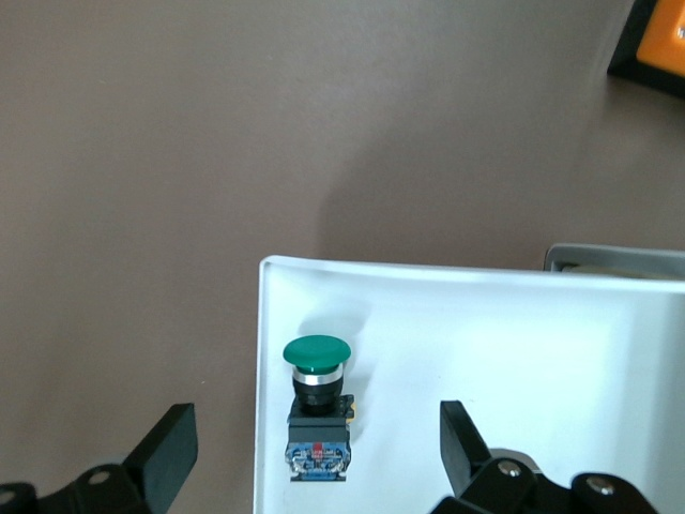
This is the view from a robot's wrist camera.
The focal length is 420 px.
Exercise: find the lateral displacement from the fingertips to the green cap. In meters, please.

0.005 m left.

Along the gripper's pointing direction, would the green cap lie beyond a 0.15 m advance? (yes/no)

No.

